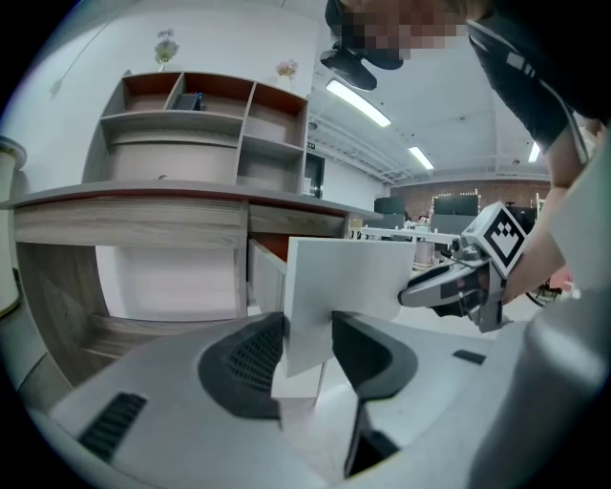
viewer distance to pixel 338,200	110.4 inches
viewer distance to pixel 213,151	17.0 inches
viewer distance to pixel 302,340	4.1 inches
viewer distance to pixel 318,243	4.0 inches
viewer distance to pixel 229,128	16.6 inches
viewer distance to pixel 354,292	4.7 inches
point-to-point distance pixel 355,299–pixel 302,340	2.3 inches
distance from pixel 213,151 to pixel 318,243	23.5 inches
